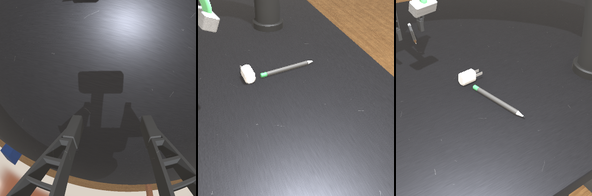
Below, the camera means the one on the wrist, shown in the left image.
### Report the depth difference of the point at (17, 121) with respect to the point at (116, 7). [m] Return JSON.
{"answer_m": 0.140}

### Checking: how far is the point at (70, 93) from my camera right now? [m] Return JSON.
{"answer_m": 0.171}

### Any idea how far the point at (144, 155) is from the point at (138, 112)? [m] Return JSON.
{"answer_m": 0.139}

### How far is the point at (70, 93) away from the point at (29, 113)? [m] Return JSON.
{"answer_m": 0.130}

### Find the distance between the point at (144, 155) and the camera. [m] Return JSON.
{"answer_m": 0.223}

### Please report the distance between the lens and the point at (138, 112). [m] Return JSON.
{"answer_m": 0.168}

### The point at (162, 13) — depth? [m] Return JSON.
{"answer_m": 0.093}

